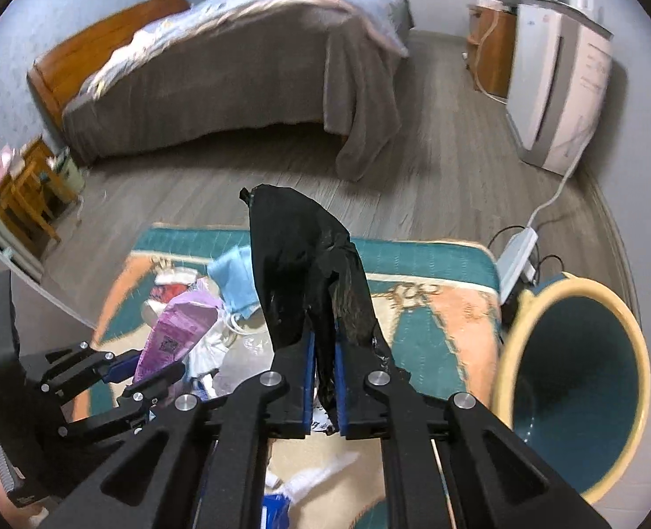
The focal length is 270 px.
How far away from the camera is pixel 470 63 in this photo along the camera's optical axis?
3.620 feet

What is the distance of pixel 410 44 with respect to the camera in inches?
65.92

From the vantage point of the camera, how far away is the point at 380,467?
18.1 cm

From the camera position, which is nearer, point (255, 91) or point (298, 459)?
point (298, 459)

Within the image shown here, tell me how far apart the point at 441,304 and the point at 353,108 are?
20.86 inches

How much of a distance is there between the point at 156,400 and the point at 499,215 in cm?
75.6

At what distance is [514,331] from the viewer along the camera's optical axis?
19.8cm

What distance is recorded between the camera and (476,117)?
87.3 centimetres

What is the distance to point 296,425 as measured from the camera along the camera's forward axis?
0.064m

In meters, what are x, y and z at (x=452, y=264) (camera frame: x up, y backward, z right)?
(0.000, -0.271, 0.137)

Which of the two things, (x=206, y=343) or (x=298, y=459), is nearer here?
(x=298, y=459)

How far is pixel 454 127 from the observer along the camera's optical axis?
0.838 meters

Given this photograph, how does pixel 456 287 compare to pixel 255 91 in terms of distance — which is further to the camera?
pixel 255 91

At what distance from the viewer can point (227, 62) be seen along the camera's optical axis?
568 millimetres

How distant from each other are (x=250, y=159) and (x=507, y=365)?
89.9 cm

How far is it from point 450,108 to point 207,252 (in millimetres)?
1113

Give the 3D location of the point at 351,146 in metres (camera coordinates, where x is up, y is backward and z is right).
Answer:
(0.308, -0.659, 0.067)

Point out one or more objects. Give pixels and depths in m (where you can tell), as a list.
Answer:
- patterned rug (434, 308): 0.250 m
- white appliance (558, 92)
- black plastic bag (302, 273)
- bed (240, 70): 0.580 m
